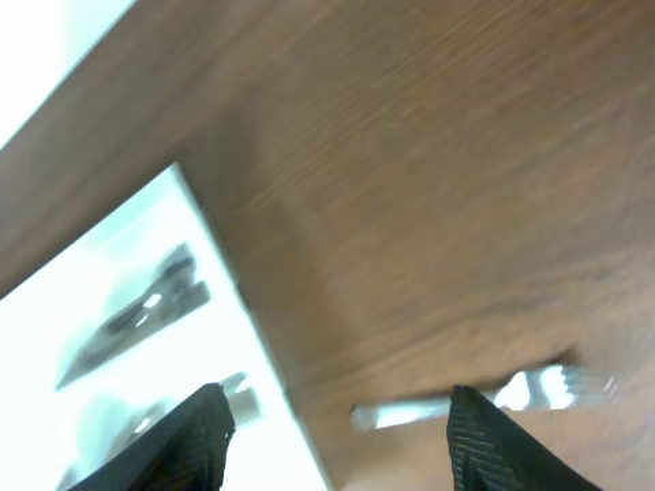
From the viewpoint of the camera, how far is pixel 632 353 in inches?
11.19

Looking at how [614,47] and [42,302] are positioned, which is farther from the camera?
[42,302]

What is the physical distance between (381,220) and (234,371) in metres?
0.198

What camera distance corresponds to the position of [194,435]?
7.5 cm

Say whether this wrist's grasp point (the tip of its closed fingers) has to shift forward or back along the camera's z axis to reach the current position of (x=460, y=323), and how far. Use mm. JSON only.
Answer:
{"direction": "forward", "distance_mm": 233}

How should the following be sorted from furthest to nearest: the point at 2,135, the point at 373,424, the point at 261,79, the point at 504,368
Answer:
the point at 2,135, the point at 261,79, the point at 373,424, the point at 504,368

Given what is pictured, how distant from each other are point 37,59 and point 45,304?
251mm

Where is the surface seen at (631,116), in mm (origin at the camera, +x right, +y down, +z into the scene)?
(195, -83, 278)

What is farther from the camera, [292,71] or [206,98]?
[206,98]

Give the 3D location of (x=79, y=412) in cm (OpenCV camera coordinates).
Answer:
(-25.9, 17.5, 46.4)

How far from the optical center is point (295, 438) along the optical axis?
13.10 inches

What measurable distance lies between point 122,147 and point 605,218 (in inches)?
17.26

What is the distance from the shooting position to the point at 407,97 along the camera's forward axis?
33.6cm

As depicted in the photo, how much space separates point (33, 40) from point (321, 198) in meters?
0.320

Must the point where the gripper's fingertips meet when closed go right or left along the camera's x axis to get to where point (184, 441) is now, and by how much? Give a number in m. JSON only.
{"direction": "left", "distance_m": 0.024}

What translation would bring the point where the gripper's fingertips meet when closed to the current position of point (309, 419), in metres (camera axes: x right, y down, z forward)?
(-0.017, 0.117, 0.290)

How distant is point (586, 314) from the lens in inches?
11.58

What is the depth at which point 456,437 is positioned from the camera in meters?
0.088

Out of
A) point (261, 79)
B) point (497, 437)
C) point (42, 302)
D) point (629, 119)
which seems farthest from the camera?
point (42, 302)

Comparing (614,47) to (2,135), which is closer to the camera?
(614,47)

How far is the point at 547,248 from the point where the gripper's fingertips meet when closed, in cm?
25.8

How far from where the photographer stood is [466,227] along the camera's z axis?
323 mm

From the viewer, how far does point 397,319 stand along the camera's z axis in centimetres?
34.8

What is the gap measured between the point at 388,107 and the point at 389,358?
0.648 feet

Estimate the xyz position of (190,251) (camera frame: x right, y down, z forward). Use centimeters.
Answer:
(-12.8, 0.6, 41.8)

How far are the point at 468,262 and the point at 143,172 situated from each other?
12.82 inches

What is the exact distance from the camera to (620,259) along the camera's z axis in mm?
284
